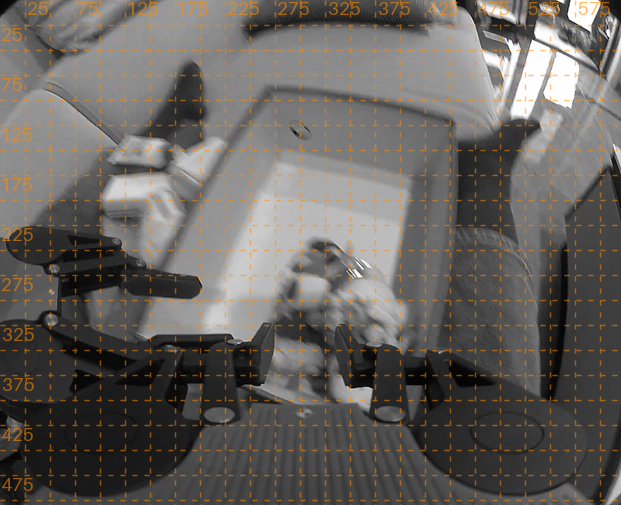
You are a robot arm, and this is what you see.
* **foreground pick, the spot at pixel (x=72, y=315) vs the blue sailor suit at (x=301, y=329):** the blue sailor suit at (x=301, y=329)
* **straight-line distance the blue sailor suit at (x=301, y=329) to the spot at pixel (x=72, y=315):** 324 millimeters
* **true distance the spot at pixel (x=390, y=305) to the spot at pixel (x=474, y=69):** 581 millimeters
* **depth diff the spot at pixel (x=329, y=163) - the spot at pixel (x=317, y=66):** -121 millimeters
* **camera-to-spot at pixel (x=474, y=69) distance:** 442 millimeters
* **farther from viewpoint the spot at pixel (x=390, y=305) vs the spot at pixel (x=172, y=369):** the spot at pixel (x=390, y=305)
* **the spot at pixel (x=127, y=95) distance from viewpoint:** 434 millimeters
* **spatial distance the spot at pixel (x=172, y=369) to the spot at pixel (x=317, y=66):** 595 millimeters
